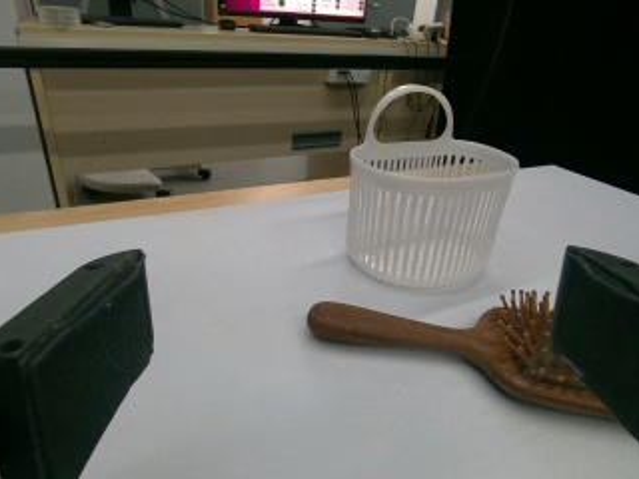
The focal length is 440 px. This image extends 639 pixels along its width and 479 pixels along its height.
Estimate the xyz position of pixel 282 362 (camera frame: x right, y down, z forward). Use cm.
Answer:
(-2.3, 7.4, 26.2)

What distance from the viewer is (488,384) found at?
257mm

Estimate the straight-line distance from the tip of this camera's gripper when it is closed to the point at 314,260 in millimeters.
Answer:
261

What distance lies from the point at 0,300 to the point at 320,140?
1445 millimetres

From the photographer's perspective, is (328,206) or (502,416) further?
(328,206)

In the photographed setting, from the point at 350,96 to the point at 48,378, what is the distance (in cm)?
166.4

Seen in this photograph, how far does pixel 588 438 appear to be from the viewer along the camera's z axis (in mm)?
229

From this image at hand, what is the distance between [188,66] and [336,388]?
100.5 centimetres

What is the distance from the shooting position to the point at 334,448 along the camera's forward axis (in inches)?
8.33

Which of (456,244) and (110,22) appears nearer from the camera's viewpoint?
(456,244)

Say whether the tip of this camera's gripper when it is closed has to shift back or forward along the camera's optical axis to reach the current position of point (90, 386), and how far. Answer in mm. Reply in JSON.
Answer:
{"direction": "back", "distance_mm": 47}

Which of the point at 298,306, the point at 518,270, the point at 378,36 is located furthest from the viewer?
the point at 378,36

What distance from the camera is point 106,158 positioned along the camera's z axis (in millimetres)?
1344

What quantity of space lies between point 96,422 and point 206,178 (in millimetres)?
2183

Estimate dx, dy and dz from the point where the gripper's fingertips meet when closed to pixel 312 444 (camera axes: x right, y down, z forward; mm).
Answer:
(-10, 93, 99)

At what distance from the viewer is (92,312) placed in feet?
0.222

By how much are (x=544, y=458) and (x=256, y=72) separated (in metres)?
1.416

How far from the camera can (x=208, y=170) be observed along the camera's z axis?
2.187 meters

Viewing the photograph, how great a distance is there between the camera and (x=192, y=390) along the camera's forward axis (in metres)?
0.237

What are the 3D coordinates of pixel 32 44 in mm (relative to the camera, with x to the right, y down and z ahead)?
(-738, -501, 1083)

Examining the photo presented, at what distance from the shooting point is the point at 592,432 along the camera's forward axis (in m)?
0.232

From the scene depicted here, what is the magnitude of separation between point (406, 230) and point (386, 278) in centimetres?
4.5

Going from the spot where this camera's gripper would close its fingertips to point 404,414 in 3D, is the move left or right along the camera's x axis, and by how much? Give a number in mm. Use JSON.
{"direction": "right", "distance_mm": 39}

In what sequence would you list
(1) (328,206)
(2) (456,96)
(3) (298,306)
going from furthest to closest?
(2) (456,96)
(1) (328,206)
(3) (298,306)

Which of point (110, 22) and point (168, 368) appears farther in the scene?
point (110, 22)

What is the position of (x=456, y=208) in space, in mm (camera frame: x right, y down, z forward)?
(97, -22, 311)

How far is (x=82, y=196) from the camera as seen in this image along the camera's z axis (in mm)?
1860
